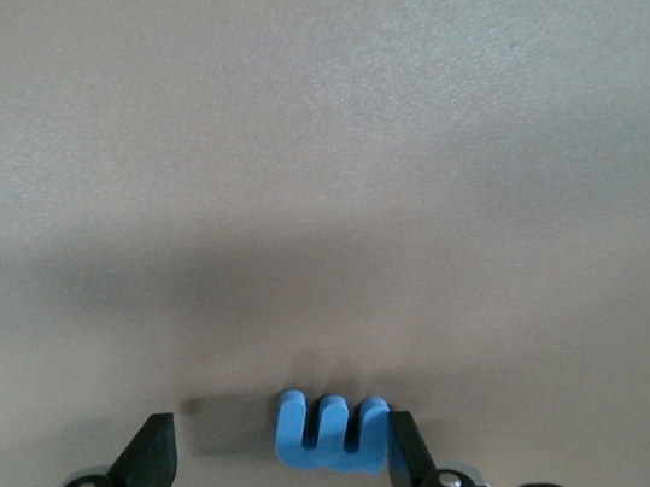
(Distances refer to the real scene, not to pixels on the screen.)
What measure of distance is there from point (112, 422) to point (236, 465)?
0.04 m

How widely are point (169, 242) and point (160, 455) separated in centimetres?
6.4

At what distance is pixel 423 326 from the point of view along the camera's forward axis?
0.15m

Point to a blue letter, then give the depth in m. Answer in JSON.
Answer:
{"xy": [332, 432], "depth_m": 0.146}

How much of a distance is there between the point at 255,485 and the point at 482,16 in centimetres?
16.7

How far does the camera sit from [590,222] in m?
0.15

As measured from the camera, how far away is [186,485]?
0.16 metres

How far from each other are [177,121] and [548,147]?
0.11 m

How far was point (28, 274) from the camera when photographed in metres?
0.15

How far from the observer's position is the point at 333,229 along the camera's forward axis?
0.14 meters

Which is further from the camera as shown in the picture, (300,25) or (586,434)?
(586,434)

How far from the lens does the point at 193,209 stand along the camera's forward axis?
14.4cm

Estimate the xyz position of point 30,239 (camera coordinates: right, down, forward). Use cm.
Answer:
(-9.4, -0.1, 14.5)

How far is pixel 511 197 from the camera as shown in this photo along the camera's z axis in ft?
0.47

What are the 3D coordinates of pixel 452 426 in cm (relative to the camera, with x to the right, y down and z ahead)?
(4.3, 6.2, 15.6)

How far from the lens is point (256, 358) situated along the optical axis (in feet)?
0.50

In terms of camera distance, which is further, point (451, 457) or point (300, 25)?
point (451, 457)

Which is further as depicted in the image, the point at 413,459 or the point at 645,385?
the point at 645,385
